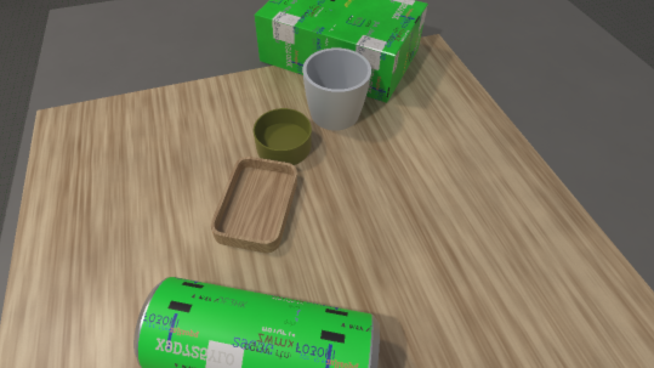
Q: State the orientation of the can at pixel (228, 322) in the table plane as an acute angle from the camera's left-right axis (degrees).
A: 9 deg.
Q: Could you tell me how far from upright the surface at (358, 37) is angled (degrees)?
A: 89 deg.
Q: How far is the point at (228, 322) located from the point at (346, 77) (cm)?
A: 25 cm.
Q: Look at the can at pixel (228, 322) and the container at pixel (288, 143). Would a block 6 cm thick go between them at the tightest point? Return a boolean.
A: True
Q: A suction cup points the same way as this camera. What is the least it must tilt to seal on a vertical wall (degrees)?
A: 54 deg.
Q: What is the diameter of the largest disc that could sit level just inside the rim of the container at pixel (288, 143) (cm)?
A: 5 cm.
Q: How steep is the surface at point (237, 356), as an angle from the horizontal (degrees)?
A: 36 deg.
